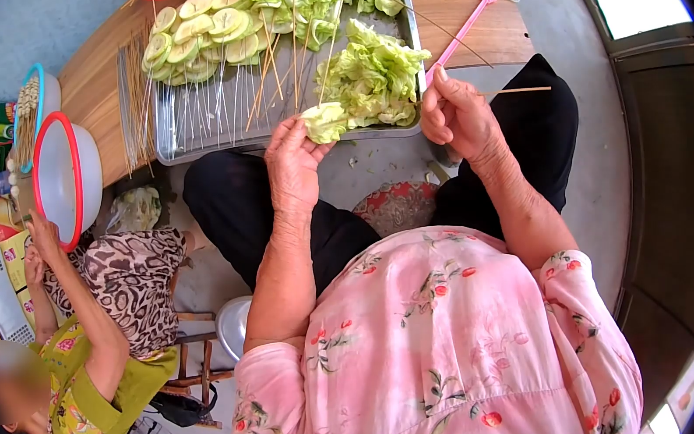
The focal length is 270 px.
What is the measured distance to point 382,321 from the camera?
0.237 m

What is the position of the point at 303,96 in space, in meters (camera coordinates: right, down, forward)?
(-0.073, -0.208, 0.430)

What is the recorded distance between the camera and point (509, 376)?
5.94 inches

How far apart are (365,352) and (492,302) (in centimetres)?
12.1

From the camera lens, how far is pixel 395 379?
0.603 feet

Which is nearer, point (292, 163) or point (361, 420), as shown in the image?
point (361, 420)

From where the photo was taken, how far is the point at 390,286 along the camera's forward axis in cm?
27.2

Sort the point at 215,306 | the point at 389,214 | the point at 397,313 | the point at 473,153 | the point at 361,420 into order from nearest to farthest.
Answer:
1. the point at 361,420
2. the point at 397,313
3. the point at 473,153
4. the point at 389,214
5. the point at 215,306

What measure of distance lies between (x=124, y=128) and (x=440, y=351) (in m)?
0.714

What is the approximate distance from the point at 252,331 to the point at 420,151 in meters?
0.610

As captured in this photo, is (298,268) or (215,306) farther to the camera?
(215,306)

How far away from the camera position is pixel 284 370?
22.8cm

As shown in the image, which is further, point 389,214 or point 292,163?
point 389,214

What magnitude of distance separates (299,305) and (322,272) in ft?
0.211

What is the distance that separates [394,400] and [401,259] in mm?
165

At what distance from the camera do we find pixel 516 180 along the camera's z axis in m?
0.270

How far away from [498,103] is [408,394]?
1.366 feet

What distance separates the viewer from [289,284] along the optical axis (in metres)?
0.316

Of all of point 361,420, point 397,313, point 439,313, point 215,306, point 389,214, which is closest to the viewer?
point 361,420

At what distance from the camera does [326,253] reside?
0.379m

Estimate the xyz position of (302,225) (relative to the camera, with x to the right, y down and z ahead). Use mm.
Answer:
(-55, 10, 333)

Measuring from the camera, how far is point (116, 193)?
0.776 metres

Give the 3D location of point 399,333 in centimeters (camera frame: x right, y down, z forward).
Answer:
(4.7, 10.4, 22.2)
